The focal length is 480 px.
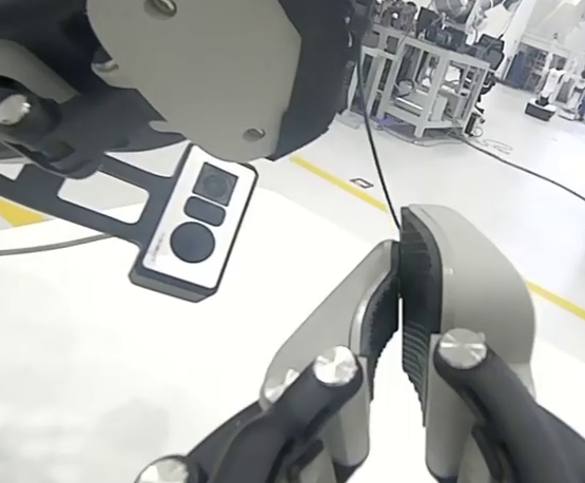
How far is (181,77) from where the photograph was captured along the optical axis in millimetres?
118

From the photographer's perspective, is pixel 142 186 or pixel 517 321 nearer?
pixel 517 321

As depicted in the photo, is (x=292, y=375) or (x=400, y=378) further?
(x=400, y=378)

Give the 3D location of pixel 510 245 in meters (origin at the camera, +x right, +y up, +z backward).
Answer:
(1.248, -0.022, -2.463)

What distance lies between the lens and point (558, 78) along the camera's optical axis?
572.9 cm

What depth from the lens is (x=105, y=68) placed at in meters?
0.119

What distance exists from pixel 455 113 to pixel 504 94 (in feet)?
7.528

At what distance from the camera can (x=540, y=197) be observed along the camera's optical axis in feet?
11.202

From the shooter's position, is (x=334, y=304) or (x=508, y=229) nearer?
(x=334, y=304)

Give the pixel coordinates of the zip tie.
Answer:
[377, 170]

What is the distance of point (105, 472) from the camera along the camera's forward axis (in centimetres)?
30.3

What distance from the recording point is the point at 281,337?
0.435 metres

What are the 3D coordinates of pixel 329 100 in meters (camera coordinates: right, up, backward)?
(0.012, 0.038, -0.128)

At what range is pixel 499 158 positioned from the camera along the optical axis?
4234mm

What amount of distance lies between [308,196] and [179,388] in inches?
82.76

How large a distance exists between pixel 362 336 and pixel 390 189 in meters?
2.824

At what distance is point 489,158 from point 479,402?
14.985 ft

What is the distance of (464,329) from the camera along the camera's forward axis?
3.27 inches
